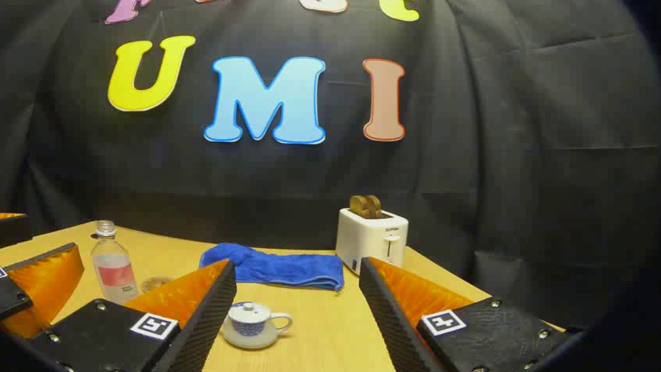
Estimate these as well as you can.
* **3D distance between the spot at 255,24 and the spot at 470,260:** 114.6 centimeters.
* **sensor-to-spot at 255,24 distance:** 65.7 centimeters.
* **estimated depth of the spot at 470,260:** 69.0 centimeters.
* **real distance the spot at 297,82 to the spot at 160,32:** 57.8 centimeters.
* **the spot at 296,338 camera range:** 32.1 centimeters.
